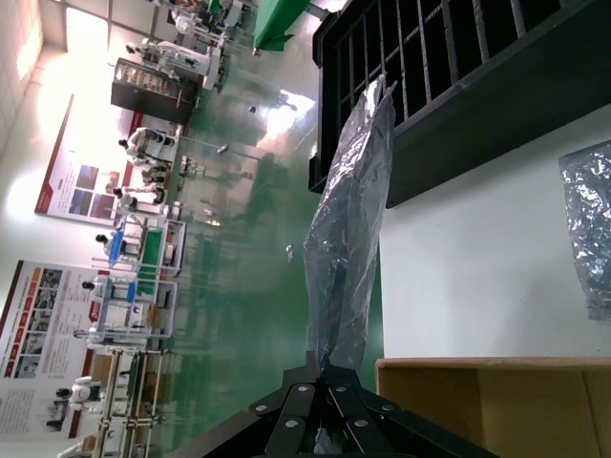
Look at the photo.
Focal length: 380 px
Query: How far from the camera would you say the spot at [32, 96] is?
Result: approximately 686.8 centimetres
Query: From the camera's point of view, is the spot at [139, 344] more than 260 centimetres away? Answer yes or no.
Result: yes
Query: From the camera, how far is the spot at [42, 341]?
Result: approximately 617.6 centimetres
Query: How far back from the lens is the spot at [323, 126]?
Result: approximately 64.1 centimetres
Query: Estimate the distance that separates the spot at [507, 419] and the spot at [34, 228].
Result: approximately 781.3 centimetres
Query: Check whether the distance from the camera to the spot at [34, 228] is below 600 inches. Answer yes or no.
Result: yes
